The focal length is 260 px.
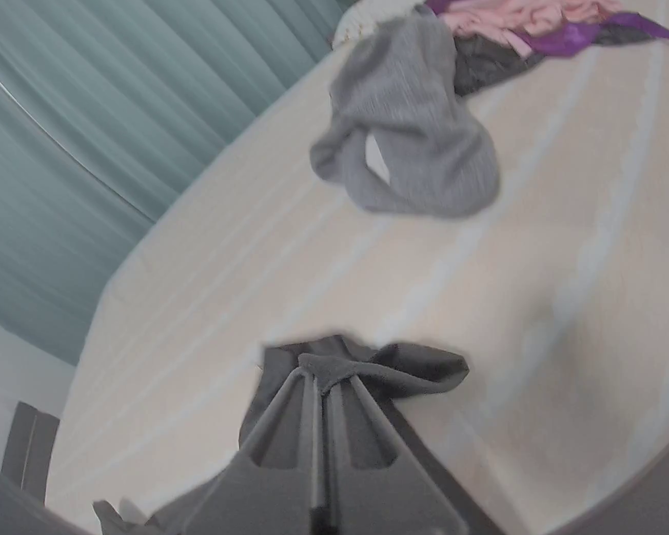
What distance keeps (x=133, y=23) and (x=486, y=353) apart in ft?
5.110

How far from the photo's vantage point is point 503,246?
0.530 feet

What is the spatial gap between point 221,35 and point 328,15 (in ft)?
1.923

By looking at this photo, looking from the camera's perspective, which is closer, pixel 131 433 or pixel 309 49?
pixel 131 433

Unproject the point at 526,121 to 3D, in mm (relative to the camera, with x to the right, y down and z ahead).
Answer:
(181, -127, 192)

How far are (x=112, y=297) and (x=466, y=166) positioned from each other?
1.123m

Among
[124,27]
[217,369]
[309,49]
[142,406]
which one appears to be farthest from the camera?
[309,49]

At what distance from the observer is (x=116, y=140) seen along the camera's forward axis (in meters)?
0.943

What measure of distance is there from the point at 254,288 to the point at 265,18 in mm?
1337

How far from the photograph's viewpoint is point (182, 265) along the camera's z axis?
1.583 ft

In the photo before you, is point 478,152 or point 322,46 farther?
point 322,46

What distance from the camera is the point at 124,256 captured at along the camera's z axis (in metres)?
1.288

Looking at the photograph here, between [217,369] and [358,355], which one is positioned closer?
[358,355]

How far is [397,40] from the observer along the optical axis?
0.172m

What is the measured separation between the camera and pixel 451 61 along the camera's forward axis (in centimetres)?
20.4

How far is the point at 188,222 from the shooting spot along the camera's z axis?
63.8cm

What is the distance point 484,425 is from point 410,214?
0.160 meters

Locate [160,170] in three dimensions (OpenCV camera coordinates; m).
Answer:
(-0.884, -0.472, 1.121)

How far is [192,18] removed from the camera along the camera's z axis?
0.765 m

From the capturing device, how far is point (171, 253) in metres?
0.579

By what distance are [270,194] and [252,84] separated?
3.405 ft

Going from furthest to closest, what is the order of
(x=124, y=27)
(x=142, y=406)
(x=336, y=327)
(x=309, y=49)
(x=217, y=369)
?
1. (x=309, y=49)
2. (x=124, y=27)
3. (x=142, y=406)
4. (x=217, y=369)
5. (x=336, y=327)

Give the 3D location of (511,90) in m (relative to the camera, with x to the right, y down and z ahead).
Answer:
(0.198, -0.183, 0.219)
